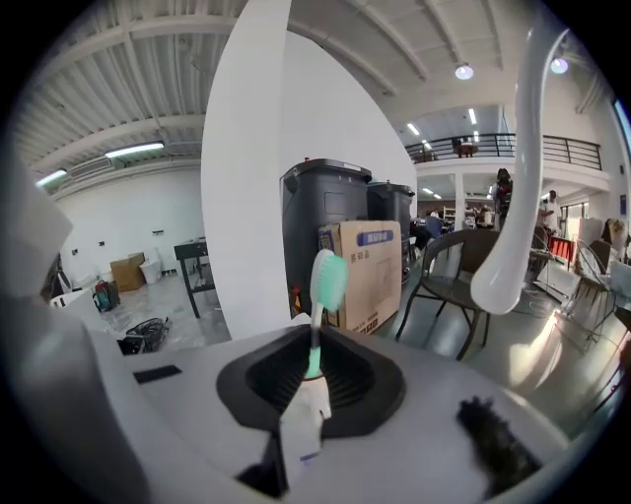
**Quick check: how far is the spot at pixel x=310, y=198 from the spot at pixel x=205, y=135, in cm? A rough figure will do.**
55 centimeters

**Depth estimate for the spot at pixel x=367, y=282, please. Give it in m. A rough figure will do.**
0.77 meters

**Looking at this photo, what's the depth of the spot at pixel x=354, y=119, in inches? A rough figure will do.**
65 inches

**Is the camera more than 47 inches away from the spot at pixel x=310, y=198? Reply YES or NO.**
NO

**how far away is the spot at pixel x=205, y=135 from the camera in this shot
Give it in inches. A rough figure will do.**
12 inches

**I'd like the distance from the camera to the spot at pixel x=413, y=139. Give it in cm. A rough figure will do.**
415 centimeters

